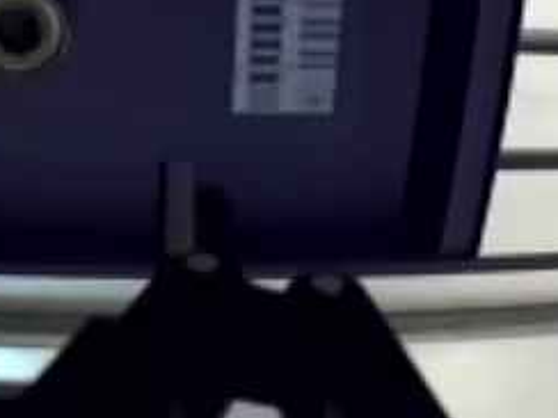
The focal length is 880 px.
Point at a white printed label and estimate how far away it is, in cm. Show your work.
Pixel: (287, 7)
Edges: (236, 43), (339, 47)
Apparent span = sqrt((339 - 236)^2 + (47 - 43)^2) = 103 px
Physical span ≈ 3.6 cm
Distance = focal length * physical span / apparent span = 880 * 3.6 / 103 = 30.8 cm
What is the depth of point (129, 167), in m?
0.319
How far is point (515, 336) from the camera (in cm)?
35.4
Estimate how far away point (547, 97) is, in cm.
31.9
